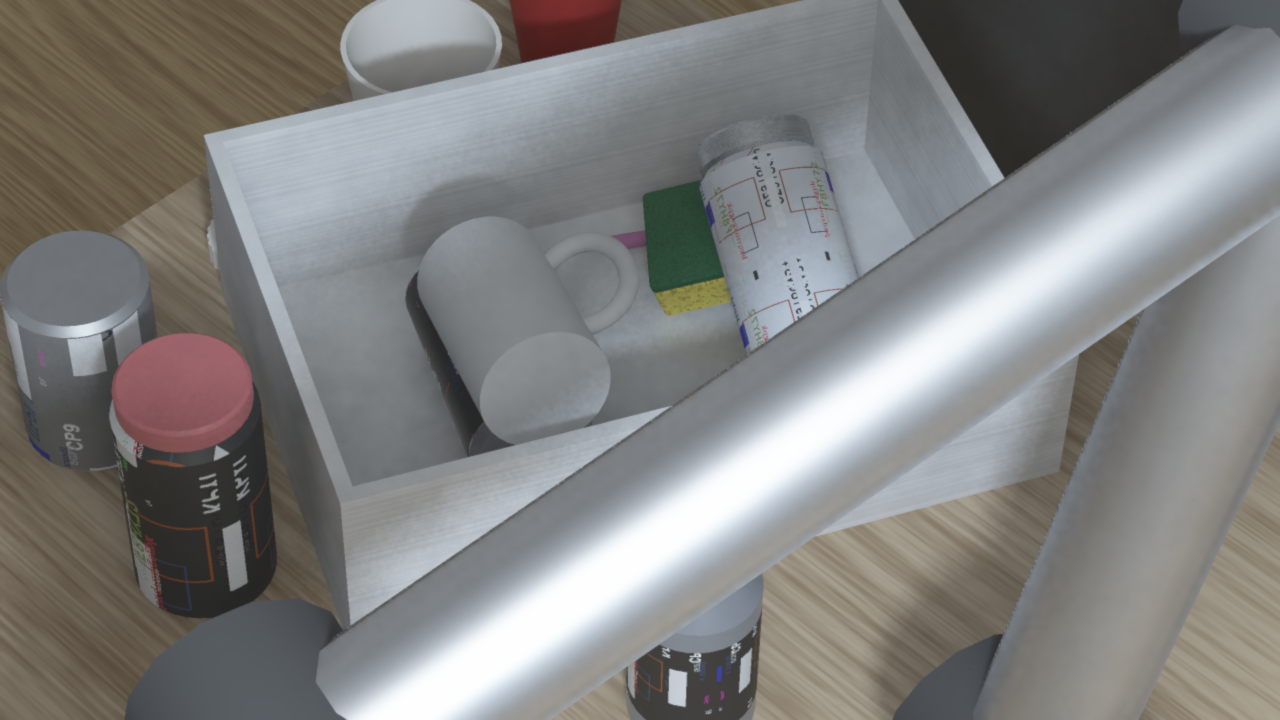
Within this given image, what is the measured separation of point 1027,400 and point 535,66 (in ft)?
1.03

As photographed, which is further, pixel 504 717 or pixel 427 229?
pixel 427 229

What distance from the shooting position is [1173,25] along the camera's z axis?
1.99 meters

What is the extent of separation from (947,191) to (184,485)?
0.45 metres

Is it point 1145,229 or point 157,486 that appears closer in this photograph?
point 1145,229

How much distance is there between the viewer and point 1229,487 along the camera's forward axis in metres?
1.26

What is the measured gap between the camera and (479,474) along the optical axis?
1.53 metres

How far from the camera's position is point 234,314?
1738 millimetres

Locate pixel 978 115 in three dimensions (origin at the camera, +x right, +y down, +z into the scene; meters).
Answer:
(0.226, -0.163, 2.173)

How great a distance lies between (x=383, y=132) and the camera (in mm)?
1710

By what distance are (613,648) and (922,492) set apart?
0.58 metres

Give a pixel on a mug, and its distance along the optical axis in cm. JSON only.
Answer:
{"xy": [522, 324], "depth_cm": 154.9}

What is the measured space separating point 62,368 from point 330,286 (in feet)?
0.65

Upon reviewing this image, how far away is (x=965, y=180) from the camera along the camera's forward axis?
1.70 meters

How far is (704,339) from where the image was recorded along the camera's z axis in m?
1.75

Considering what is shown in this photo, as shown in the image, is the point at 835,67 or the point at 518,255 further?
the point at 835,67

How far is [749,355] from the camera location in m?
1.14

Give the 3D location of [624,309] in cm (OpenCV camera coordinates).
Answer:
(-0.8, -2.4, 157.8)
